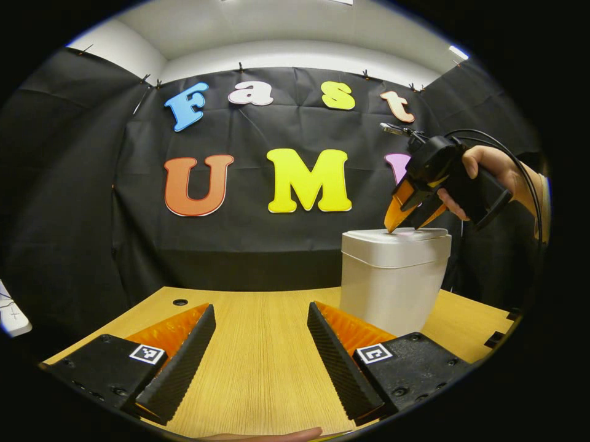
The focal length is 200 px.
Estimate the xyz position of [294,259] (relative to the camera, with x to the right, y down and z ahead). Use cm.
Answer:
(-0.1, 16.6, 72.3)

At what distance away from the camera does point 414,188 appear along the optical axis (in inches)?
11.00

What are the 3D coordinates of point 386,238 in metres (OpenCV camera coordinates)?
(0.149, 0.031, 0.290)

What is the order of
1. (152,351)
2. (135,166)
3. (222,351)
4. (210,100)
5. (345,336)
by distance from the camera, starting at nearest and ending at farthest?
1. (152,351)
2. (345,336)
3. (222,351)
4. (135,166)
5. (210,100)

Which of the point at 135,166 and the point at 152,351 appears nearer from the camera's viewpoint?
the point at 152,351

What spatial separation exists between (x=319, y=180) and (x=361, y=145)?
29.1 centimetres

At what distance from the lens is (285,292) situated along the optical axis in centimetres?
67.6

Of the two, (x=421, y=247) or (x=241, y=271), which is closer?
(x=421, y=247)

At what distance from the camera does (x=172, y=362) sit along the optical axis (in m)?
0.053

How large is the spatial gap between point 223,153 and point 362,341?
817 mm

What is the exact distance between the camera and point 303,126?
0.770 m

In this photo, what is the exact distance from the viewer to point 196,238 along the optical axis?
0.675 metres

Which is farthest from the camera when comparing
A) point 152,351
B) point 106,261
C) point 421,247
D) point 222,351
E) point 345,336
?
point 106,261

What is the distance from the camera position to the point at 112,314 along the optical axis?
16.89 inches

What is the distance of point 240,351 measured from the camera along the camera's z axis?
31.0 centimetres

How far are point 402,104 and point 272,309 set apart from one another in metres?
1.325

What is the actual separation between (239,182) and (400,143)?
81.3cm

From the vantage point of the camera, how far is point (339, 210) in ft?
2.511

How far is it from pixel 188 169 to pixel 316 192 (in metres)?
0.528

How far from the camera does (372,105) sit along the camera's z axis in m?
0.813

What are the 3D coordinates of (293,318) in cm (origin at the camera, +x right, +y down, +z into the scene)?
(0.5, 30.3, 48.1)

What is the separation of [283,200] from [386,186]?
463 millimetres
